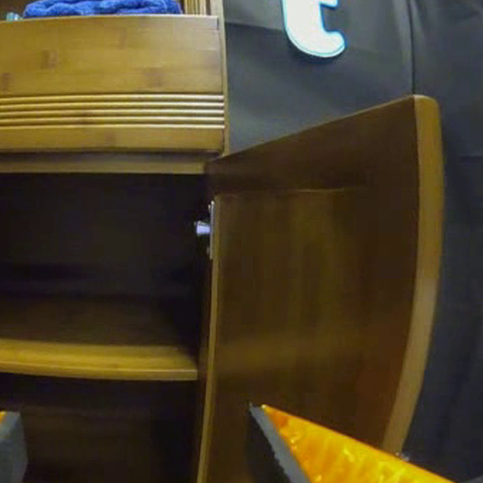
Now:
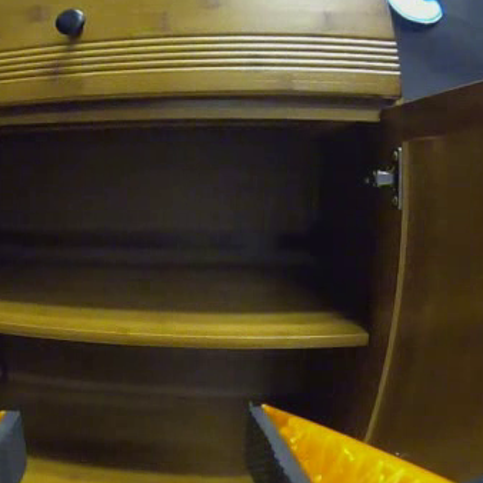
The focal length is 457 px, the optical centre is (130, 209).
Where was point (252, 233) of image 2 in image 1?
[129, 264]
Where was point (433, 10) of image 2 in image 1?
[336, 43]
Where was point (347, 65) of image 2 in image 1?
[170, 120]
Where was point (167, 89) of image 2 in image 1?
[3, 145]
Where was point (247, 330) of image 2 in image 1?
[84, 360]
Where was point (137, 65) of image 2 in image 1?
out of view
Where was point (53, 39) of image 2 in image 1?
out of view
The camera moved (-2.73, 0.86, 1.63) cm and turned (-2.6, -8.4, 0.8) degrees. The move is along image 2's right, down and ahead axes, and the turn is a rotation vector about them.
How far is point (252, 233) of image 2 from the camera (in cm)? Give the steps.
Same point in image 1: (129, 264)
Lens distortion: too large to triangulate
Depth: about 23.3 cm
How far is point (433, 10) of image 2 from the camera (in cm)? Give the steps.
Same point in image 1: (336, 43)
Lens distortion: too large to triangulate
Depth: about 25.3 cm
